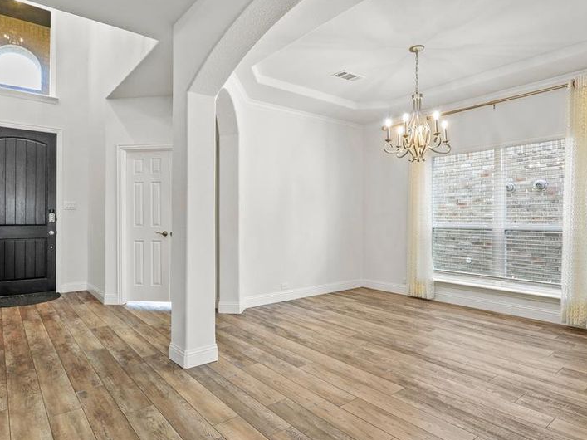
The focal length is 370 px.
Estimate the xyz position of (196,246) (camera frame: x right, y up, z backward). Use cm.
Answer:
(-78, -21, -289)

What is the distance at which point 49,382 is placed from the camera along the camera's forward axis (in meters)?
2.41

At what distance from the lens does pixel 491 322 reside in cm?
439

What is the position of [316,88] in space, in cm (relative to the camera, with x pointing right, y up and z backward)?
(29, 172, -492)

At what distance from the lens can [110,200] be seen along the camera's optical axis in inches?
190

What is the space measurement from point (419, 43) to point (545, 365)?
3045 mm

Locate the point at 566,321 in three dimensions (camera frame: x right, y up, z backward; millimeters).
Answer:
(2932, -1105, -4243)

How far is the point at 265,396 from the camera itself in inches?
93.8

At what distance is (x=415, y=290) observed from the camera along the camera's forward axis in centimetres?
555

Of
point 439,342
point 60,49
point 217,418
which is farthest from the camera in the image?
point 60,49

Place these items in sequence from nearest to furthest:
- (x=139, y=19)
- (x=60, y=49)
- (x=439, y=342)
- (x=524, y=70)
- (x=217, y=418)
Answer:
(x=217, y=418), (x=139, y=19), (x=439, y=342), (x=524, y=70), (x=60, y=49)

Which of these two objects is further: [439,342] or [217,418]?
[439,342]

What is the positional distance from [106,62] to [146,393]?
4487mm

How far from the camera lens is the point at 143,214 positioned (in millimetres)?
4860

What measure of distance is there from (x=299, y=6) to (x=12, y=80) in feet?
15.9

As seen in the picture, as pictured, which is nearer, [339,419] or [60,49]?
[339,419]

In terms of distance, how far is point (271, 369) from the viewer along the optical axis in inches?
111

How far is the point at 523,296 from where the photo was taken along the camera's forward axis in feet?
15.3

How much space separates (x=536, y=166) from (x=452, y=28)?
86.7 inches

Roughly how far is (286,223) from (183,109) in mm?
2679

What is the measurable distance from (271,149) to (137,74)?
1.94m

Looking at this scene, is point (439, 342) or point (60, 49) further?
point (60, 49)

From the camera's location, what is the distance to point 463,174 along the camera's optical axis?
5296 millimetres
